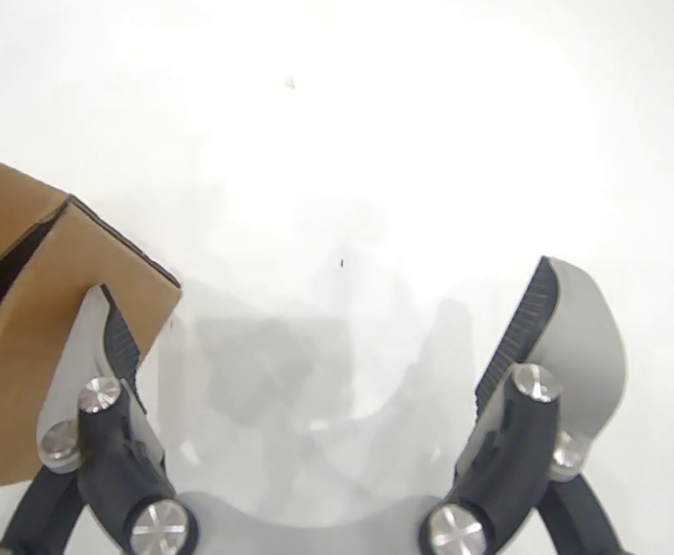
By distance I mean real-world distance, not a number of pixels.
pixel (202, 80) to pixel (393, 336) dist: 17 cm.
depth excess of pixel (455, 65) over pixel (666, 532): 7 cm.
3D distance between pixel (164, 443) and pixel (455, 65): 23 cm.
